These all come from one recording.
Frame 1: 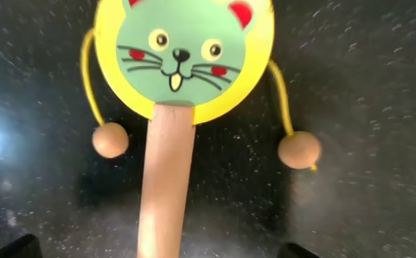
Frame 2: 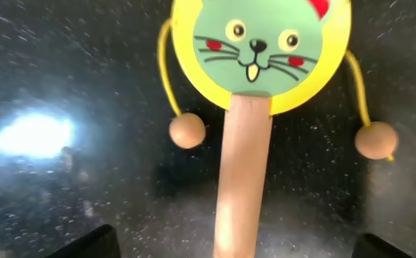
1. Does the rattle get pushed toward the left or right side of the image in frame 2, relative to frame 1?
right
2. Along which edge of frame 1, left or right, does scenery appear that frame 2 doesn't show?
right
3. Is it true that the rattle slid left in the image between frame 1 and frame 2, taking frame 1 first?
no
